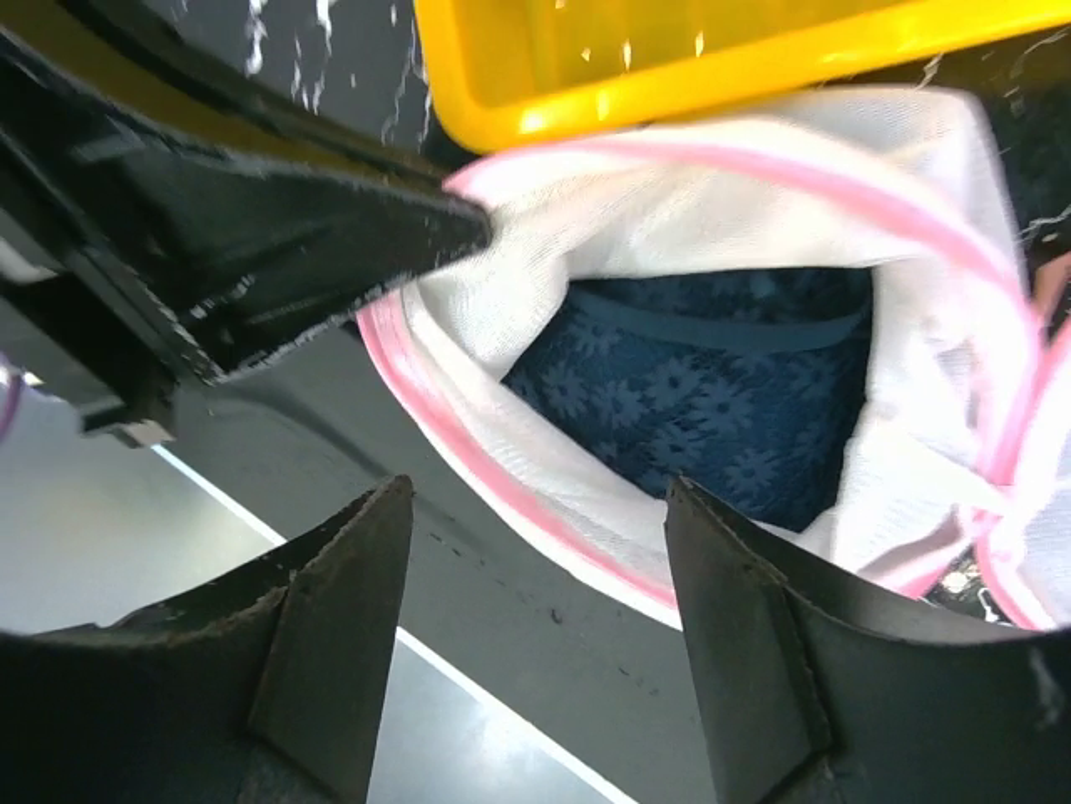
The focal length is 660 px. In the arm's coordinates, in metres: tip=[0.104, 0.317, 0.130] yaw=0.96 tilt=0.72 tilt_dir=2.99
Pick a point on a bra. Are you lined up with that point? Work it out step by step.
Bra: pixel (712, 404)
Spot straight below the gripper: (594, 439)
Error right in the image ≈ 0.032 m
Error up in the image ≈ 0.013 m
Image right, in the arm's axes = (cos(yaw), sin(yaw)) = (cos(0.96), sin(0.96)) = (0.574, 0.819)
Image up, in the arm's axes = (-sin(yaw), cos(yaw)) = (-0.819, 0.574)
Move = error right × image right + error up × image up = 0.032 × (0.574, 0.819) + 0.013 × (-0.819, 0.574) = (0.008, 0.034) m
Goal = tip + move = (0.104, 0.317) + (0.008, 0.034) = (0.112, 0.351) m
Distance to move = √(0.008² + 0.034²) = 0.035 m
Lined up (within 0.02 m)? 0.035 ≥ 0.02, so no
